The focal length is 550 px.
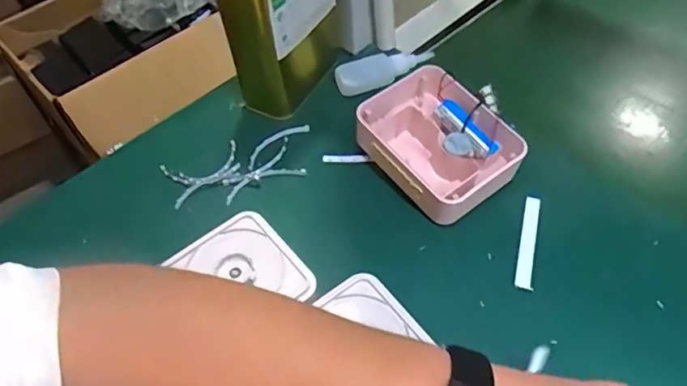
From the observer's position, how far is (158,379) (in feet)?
0.930

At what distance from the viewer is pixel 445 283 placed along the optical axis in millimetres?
449

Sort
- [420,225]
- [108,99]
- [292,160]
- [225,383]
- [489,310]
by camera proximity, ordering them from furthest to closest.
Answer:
[108,99] → [292,160] → [420,225] → [489,310] → [225,383]

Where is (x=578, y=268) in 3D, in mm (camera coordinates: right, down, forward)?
(188, 60, 442)

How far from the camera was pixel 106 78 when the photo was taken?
1.143 m

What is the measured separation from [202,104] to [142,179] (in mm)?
99

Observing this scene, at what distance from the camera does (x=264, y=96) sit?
0.556 meters

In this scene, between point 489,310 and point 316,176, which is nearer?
point 489,310

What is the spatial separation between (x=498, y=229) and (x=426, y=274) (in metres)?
0.071

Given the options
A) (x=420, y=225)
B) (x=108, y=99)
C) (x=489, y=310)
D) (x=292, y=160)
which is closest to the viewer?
(x=489, y=310)

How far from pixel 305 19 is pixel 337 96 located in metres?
0.090

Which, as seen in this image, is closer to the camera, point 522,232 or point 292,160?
point 522,232

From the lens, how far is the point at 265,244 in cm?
41.9

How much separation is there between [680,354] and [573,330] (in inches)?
3.25

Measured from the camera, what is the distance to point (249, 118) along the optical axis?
0.556m

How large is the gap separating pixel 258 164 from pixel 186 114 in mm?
92

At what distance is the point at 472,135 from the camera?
1.603ft

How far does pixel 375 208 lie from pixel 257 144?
0.437ft

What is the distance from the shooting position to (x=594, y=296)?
43.2 centimetres

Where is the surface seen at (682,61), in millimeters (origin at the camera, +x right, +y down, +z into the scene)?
(475, -184, 771)

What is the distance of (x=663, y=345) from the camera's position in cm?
42.3

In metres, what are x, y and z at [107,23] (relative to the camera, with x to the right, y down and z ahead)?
(-0.581, -0.417, 1.353)

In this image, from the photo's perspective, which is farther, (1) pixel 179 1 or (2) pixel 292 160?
(1) pixel 179 1
